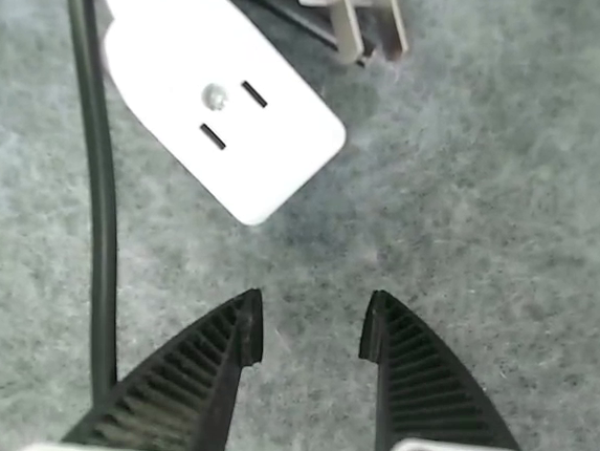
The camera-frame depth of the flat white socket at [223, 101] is 4 inches.
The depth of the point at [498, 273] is 5 inches.
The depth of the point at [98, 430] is 3 inches.
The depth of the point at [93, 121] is 5 inches.
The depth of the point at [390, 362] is 4 inches.
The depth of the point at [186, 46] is 4 inches.
